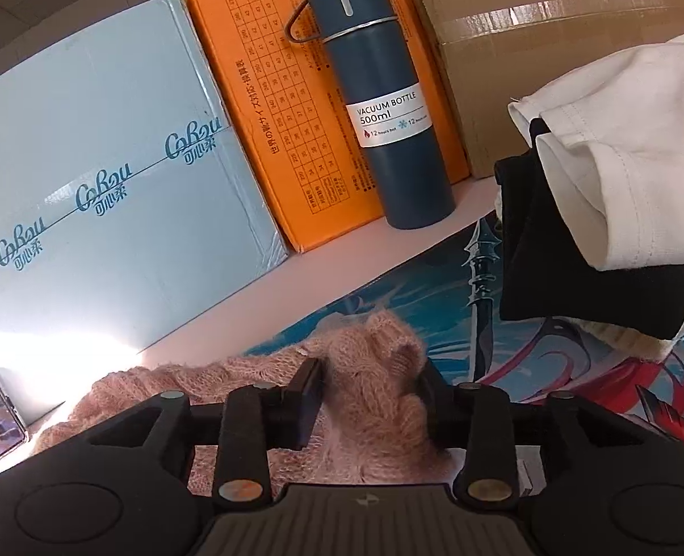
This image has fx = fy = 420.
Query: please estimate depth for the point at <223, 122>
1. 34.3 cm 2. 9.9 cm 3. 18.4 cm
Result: 1
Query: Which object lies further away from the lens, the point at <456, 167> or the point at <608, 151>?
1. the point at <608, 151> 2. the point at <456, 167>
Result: 2
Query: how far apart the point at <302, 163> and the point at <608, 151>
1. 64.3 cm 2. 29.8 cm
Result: 2
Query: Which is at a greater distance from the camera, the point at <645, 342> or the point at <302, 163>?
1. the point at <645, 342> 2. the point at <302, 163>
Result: 2
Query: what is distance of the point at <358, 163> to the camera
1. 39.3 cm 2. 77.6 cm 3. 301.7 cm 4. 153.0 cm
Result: 1
